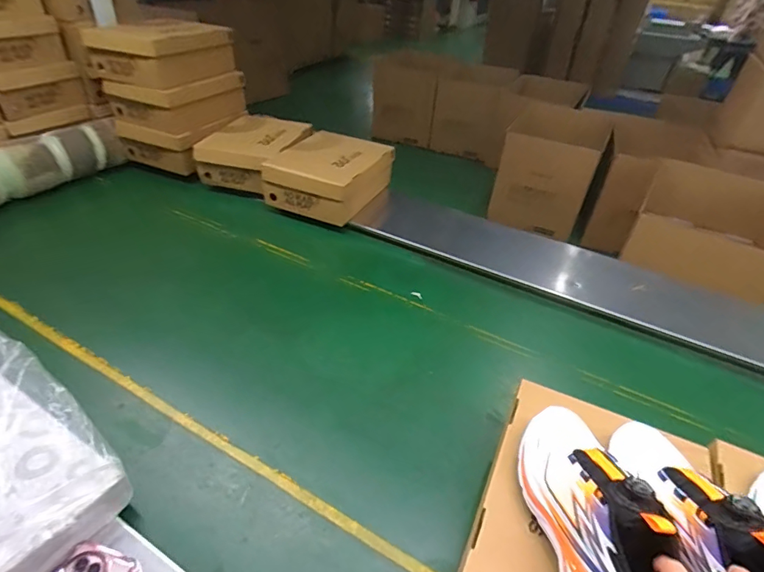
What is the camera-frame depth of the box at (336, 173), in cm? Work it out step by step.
Opposite edges: (261, 178), (391, 178)
True span parallel to the image plane ~ 36.8 cm
Span in the image = 391 - 261 = 130 px
Focal length ~ 440 px
Distance from the camera = focal length * true span / span in the image = 440 * 36.8 / 130 = 124.6 cm
